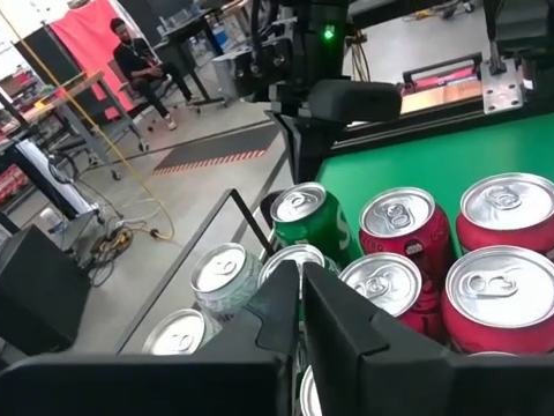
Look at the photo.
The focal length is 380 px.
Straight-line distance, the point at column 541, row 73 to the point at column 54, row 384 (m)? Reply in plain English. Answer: ~0.65 meters
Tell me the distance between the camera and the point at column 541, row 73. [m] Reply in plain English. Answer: Around 0.52 meters.
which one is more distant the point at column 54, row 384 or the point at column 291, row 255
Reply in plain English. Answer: Looks like the point at column 291, row 255.
